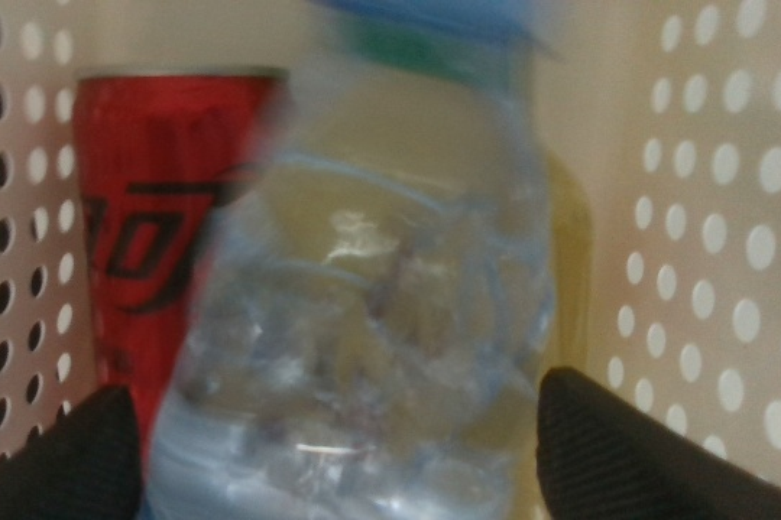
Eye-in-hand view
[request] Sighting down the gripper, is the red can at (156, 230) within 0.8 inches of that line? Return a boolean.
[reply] false
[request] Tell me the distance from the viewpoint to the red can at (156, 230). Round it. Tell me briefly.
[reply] 6 inches.
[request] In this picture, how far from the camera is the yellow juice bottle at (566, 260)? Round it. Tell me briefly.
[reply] I'd say 8 inches.
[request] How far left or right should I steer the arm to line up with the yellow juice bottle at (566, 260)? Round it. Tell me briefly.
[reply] My estimate is 3 inches to the right.
